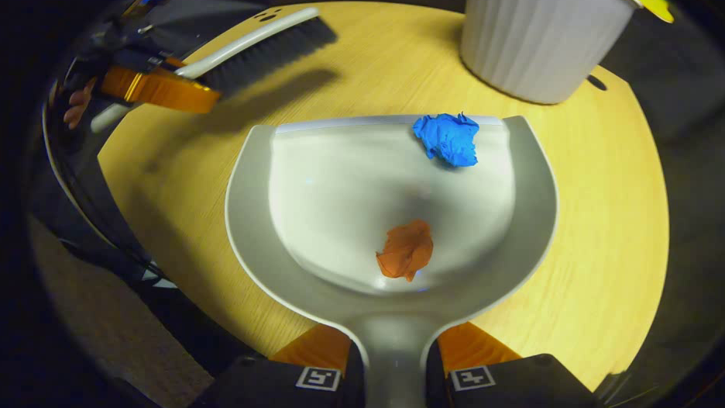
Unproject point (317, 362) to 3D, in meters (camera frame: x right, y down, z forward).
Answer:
(-0.021, 0.074, 0.082)

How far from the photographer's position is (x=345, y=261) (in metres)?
0.160

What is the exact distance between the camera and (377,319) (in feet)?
0.358

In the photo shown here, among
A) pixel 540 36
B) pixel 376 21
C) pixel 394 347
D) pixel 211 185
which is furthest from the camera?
pixel 376 21

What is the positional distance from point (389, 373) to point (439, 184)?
0.134 m

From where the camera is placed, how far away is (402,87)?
259 millimetres

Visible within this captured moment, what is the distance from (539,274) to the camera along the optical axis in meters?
0.162

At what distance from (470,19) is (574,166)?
0.748 feet

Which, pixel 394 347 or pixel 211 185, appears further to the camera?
pixel 211 185

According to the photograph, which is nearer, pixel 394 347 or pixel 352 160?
pixel 394 347

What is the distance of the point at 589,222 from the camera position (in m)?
0.166

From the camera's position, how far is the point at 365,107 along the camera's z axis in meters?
0.253

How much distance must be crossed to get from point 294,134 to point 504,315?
0.759 ft

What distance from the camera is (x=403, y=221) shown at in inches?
6.43

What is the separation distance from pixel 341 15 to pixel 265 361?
1.974 feet

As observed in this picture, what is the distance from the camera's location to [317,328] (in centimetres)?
11.4

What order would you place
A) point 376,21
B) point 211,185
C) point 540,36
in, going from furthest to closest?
point 376,21 > point 211,185 > point 540,36

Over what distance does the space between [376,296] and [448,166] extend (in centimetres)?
11.1

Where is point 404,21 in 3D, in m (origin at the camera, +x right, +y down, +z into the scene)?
(0.063, -0.380, 0.333)

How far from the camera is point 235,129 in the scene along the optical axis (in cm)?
27.5

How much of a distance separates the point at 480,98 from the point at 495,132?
0.115 meters

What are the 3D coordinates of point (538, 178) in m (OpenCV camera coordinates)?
(0.113, -0.019, 0.129)

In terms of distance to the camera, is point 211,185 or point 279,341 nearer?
point 279,341
